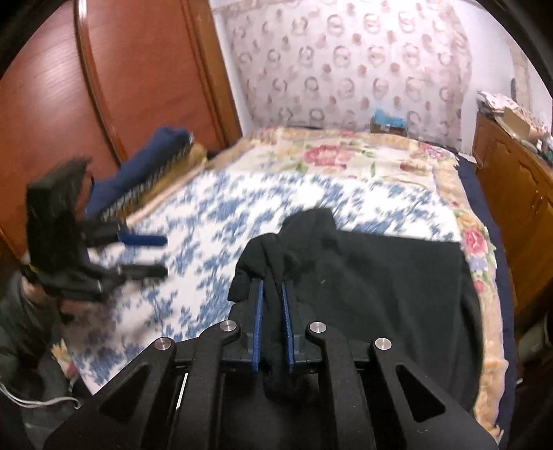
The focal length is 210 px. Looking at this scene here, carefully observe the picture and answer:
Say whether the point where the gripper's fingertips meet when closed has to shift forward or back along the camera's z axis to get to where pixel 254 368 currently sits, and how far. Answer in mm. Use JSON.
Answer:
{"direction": "back", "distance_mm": 65}

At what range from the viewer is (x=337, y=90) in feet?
5.144

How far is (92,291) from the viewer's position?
12.5cm

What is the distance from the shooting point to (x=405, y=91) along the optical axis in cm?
126.4

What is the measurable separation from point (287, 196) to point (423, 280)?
241mm

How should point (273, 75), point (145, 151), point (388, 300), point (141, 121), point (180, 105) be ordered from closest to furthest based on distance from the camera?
point (388, 300)
point (145, 151)
point (141, 121)
point (180, 105)
point (273, 75)

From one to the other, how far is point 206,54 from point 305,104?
1.109 metres

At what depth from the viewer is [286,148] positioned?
1.175 meters

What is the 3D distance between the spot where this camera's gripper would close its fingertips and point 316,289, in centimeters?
7.3

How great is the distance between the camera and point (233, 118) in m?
2.099

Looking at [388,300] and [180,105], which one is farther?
[180,105]

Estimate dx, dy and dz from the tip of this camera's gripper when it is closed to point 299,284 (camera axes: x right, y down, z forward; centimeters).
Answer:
(2.6, 1.5, 6.5)

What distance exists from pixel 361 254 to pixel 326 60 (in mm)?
1975

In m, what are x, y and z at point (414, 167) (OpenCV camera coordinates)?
(0.698, -0.302, 0.833)

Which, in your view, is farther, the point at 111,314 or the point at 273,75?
the point at 273,75

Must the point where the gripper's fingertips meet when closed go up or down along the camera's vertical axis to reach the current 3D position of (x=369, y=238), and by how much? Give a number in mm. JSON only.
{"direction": "up", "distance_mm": 26}

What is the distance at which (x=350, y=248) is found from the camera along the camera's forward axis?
0.214m

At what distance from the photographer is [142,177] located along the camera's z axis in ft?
1.191

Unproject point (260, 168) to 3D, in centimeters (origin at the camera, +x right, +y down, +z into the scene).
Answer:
(-5.1, -30.5, 103.6)

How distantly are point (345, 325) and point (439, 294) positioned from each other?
100mm

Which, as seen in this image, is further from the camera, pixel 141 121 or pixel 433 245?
pixel 141 121

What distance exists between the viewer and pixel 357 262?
19.9 centimetres

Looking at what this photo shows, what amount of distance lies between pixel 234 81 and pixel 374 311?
2426mm

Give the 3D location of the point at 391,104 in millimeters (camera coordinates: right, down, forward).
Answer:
(1063, -1100, 1408)

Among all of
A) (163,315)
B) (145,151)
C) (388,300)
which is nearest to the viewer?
(388,300)

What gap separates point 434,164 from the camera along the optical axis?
2.700ft

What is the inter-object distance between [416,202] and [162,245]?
1.193 feet
